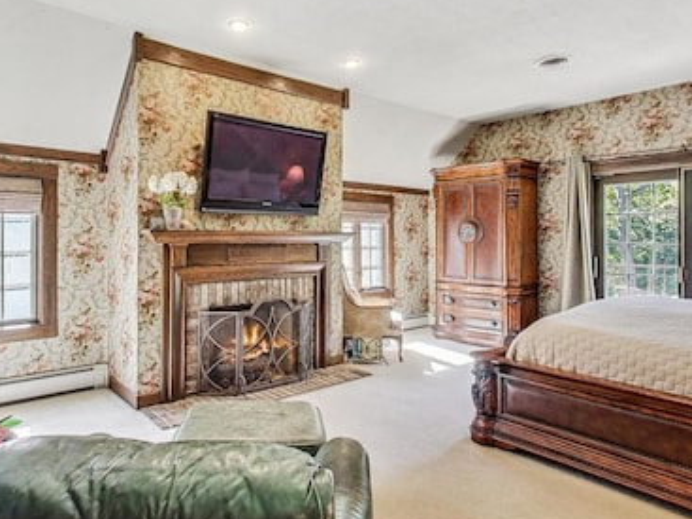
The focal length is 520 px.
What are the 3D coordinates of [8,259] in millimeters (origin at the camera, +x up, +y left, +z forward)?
(3, 2631, 3799)

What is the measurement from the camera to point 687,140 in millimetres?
4994

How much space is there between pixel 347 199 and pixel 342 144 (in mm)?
1194

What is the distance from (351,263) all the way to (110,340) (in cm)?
308

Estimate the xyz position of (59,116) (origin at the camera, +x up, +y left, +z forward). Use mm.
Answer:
(1064, 2128, 3607)

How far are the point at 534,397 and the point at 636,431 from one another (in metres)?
0.51

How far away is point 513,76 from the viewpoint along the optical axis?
4.60 m

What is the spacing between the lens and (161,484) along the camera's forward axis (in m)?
0.92

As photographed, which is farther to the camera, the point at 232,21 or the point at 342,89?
the point at 342,89

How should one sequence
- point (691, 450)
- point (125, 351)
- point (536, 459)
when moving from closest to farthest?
1. point (691, 450)
2. point (536, 459)
3. point (125, 351)

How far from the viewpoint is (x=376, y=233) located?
21.9 feet

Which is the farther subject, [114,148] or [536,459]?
[114,148]

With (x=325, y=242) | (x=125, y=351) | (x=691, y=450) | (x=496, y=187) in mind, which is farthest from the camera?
(x=496, y=187)

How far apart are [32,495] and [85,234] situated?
3612 mm

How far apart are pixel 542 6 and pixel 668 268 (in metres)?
3.22

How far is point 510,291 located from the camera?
19.0ft

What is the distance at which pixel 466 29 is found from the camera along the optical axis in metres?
3.52

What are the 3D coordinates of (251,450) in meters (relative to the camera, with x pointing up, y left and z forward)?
(-0.37, 0.19, 1.02)

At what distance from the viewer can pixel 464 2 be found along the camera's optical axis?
10.2 feet

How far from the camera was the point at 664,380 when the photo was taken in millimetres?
2653

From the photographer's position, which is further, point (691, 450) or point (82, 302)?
point (82, 302)

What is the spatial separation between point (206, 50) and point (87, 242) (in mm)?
1826

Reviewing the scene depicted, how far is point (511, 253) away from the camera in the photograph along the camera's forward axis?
5.78m
